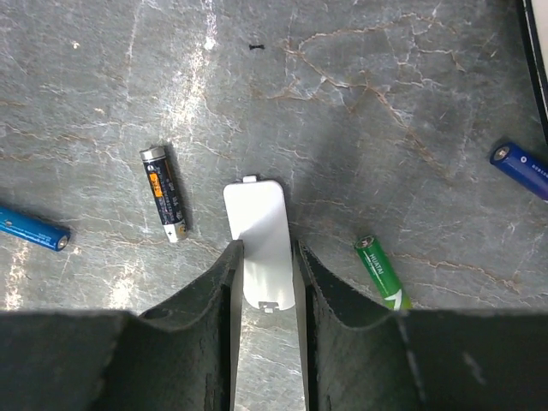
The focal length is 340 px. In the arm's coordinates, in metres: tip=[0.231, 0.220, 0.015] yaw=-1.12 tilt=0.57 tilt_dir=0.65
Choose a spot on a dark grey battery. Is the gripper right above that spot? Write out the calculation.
Dark grey battery: at (155, 158)
Where the gripper would land: (267, 247)
Offset right in the picture: about -0.045 m
Offset up in the picture: about 0.040 m
Picture right, in the arm's axes = (cos(yaw), sin(yaw)) = (cos(-1.12), sin(-1.12)) = (0.436, -0.900)
Picture up, in the arm's axes = (-sin(yaw), cos(yaw)) = (0.900, 0.436)
Move = offset right * picture right + offset up * picture up = -0.045 * (0.436, -0.900) + 0.040 * (0.900, 0.436) = (0.016, 0.058) m
Goal = tip + move = (0.231, 0.220) + (0.016, 0.058) = (0.247, 0.278) m
Length of the move = sqrt(0.016^2 + 0.058^2) = 0.060 m
Lined up (within 0.02 m)? 0.060 >= 0.02, so no
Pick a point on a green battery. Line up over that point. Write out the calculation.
Green battery: at (368, 247)
Where the gripper would land: (267, 247)
Offset right in the picture: about 0.044 m
Offset up in the picture: about 0.003 m
Picture right, in the arm's axes = (cos(yaw), sin(yaw)) = (cos(-1.12), sin(-1.12)) = (0.436, -0.900)
Picture up, in the arm's axes = (-sin(yaw), cos(yaw)) = (0.900, 0.436)
Move = offset right * picture right + offset up * picture up = 0.044 * (0.436, -0.900) + 0.003 * (0.900, 0.436) = (0.022, -0.038) m
Goal = tip + move = (0.231, 0.220) + (0.022, -0.038) = (0.253, 0.182) m
Length of the move = sqrt(0.022^2 + (-0.038)^2) = 0.044 m
Lined up to begin with (within 0.02 m)? 0.044 >= 0.02, so no
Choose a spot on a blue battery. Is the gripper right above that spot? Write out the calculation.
Blue battery: at (29, 229)
Where the gripper would land: (267, 247)
Offset right in the picture: about -0.113 m
Offset up in the picture: about 0.006 m
Picture right, in the arm's axes = (cos(yaw), sin(yaw)) = (cos(-1.12), sin(-1.12)) = (0.436, -0.900)
Picture up, in the arm's axes = (-sin(yaw), cos(yaw)) = (0.900, 0.436)
Move = offset right * picture right + offset up * picture up = -0.113 * (0.436, -0.900) + 0.006 * (0.900, 0.436) = (-0.044, 0.104) m
Goal = tip + move = (0.231, 0.220) + (-0.044, 0.104) = (0.187, 0.324) m
Length of the move = sqrt((-0.044)^2 + 0.104^2) = 0.113 m
Lined up (within 0.02 m)? 0.113 >= 0.02, so no
